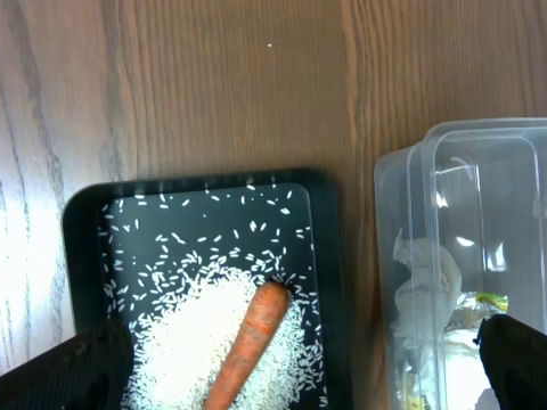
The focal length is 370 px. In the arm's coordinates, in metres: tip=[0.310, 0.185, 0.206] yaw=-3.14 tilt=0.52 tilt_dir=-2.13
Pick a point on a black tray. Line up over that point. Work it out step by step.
Black tray: pixel (86, 228)
Where the gripper would land: (224, 241)
Offset right in the picture ≈ -0.098 m
Offset up in the picture ≈ 0.012 m
Picture right, in the arm's axes = (cos(yaw), sin(yaw)) = (cos(-3.14), sin(-3.14)) = (-1.000, -0.002)
Picture up, in the arm's axes = (-sin(yaw), cos(yaw)) = (0.002, -1.000)
Move = offset right × picture right + offset up × picture up = -0.098 × (-1.000, -0.002) + 0.012 × (0.002, -1.000) = (0.098, -0.012) m
Target = tip + move = (0.310, 0.185) + (0.098, -0.012) = (0.408, 0.173) m
Distance to move = √(0.098² + (-0.012)²) = 0.099 m
Already lined up (within 0.02 m)? 0.099 ≥ 0.02, so no
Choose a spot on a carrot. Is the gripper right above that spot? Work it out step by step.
Carrot: pixel (250, 349)
Where the gripper would land: (224, 241)
Offset right in the picture ≈ 0.018 m
Offset up in the picture ≈ -0.081 m
Picture right, in the arm's axes = (cos(yaw), sin(yaw)) = (cos(-3.14), sin(-3.14)) = (-1.000, -0.002)
Picture up, in the arm's axes = (-sin(yaw), cos(yaw)) = (0.002, -1.000)
Move = offset right × picture right + offset up × picture up = 0.018 × (-1.000, -0.002) + (-0.081) × (0.002, -1.000) = (-0.018, 0.081) m
Target = tip + move = (0.310, 0.185) + (-0.018, 0.081) = (0.292, 0.266) m
Distance to move = √((-0.018)² + 0.081²) = 0.083 m
Lined up (within 0.02 m)? 0.083 ≥ 0.02, so no
